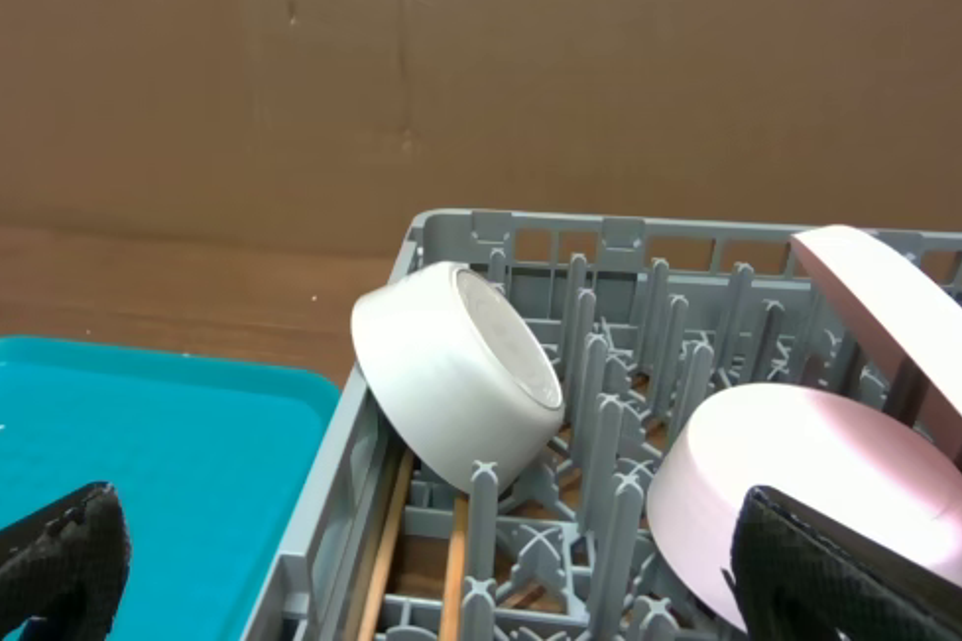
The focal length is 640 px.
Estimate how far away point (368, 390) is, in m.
0.276
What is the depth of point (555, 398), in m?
0.309
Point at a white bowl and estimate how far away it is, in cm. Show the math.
Location: (457, 370)
Opposite edges: (398, 282), (522, 469)
Span in pixels = √((522 − 398)² + (469 − 282)²) = 224 px
Actual span ≈ 10.2 cm
Distance = focal length × actual span ÷ span in pixels = 640 × 10.2 ÷ 224 = 29.1 cm
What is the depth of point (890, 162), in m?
0.534
